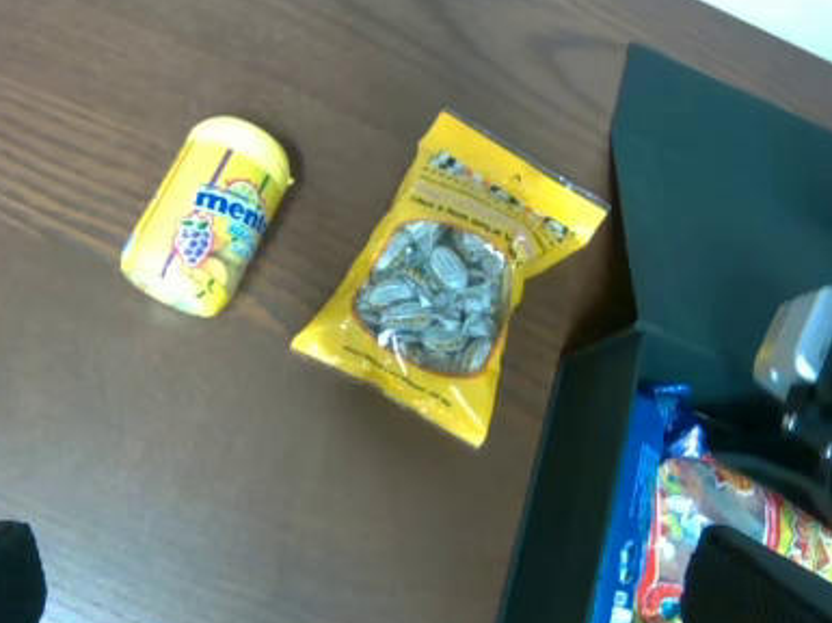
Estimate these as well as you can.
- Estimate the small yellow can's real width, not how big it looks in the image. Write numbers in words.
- Five centimetres
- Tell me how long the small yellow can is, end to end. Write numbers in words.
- Ten centimetres
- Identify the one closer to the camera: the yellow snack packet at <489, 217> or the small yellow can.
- The small yellow can
